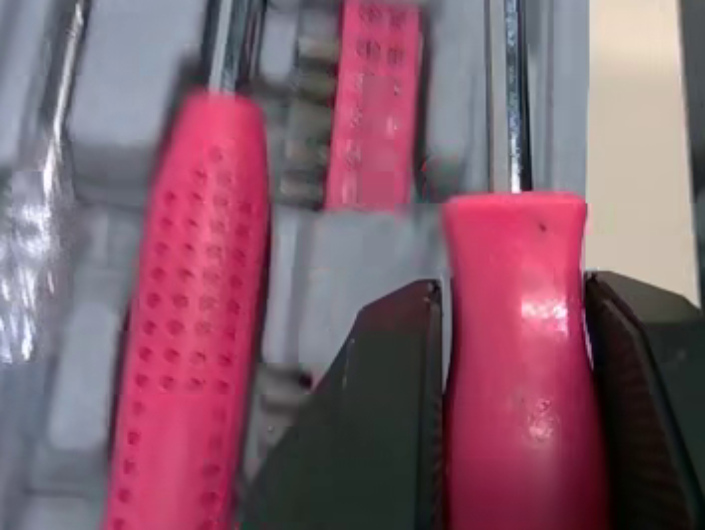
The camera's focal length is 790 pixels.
> Could you estimate how far the spot at (263,277) is from the camera? Roughly is fine.
16 cm
> Quick one: depth of the spot at (18,8)? Roughly is fine.
16 cm
> Is the distance from the camera to the spot at (640,8) greater than the distance to the spot at (375,142)? Return a boolean.
True
> what depth is the spot at (84,258) at
Roughly is fine.
15 cm
> How far is the spot at (18,8) located from the spot at (640,8)? Roughly is fine.
14 cm
> the spot at (447,62) further than 7 cm from cam
Return a boolean.
True
> how far away is the spot at (377,273) from the camera in this shot
Roughly is fine.
15 cm
> Can you estimate how far the spot at (84,258) is from the spot at (375,142)? Roughly is fine.
6 cm
